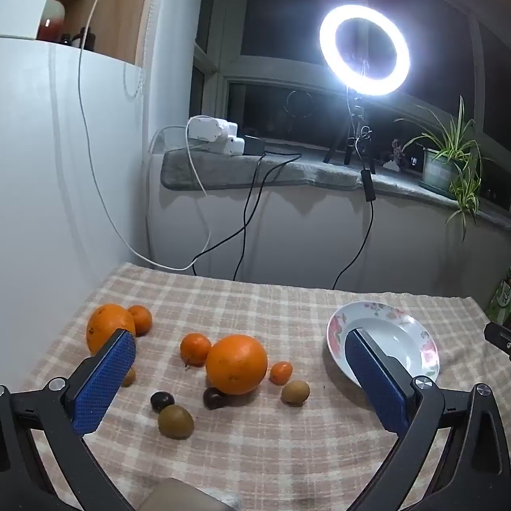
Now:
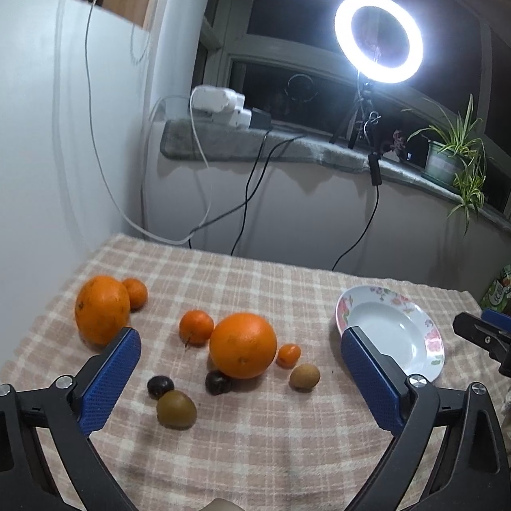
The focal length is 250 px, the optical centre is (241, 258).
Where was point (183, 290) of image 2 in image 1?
[185, 315]
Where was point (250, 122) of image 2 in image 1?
[243, 149]
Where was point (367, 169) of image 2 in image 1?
[360, 186]
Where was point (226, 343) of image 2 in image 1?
[218, 362]
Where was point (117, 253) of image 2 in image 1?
[124, 282]
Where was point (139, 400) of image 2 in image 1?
[144, 413]
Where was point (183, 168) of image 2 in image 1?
[183, 197]
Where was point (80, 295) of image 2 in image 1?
[90, 322]
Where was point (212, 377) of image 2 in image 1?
[209, 393]
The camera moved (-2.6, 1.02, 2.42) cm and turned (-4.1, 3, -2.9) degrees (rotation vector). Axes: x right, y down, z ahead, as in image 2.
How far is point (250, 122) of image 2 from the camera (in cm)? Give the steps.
Same point in image 1: (243, 149)
Lens distortion: too large to triangulate
Depth ~ 45.2 cm
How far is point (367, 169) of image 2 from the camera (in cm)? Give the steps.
Same point in image 1: (360, 186)
Lens distortion: too large to triangulate
Depth ~ 44.8 cm
